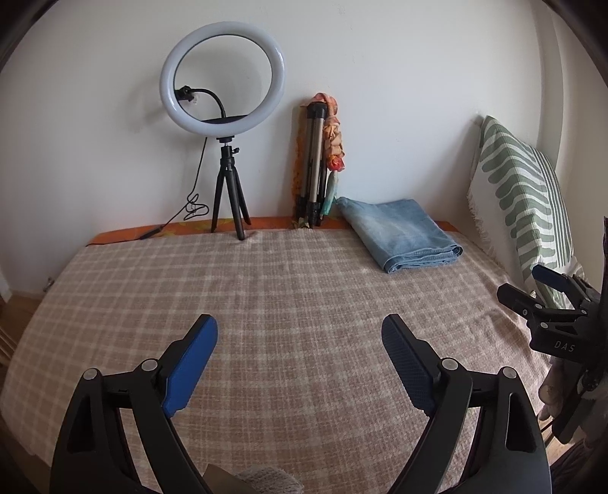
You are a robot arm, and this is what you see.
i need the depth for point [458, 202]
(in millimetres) 684 mm.
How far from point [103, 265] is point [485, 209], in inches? 41.0 in.
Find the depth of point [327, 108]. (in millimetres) 437 mm.
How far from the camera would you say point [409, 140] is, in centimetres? 54.9 cm.
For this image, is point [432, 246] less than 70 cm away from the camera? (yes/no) Yes.
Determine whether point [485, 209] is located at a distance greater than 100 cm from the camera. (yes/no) No.
